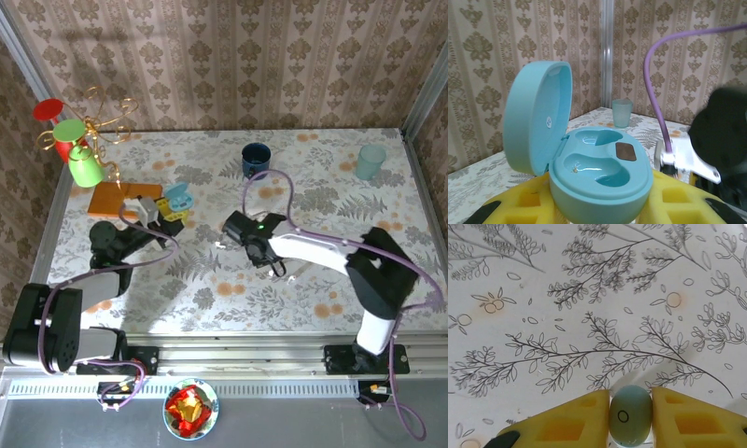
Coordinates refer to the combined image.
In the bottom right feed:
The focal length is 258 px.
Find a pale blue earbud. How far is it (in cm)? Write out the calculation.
Pixel: (630, 417)
Endpoints: (630, 385), (630, 447)
Size in the image = 447 − 385 = 62 px
Actual size ≈ 2.1 cm
Depth = focal length × actual size ÷ size in the image = 258 × 2.1 ÷ 62 = 8.7 cm
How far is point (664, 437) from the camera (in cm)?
6.1
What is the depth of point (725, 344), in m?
0.162
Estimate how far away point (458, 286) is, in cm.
11.9
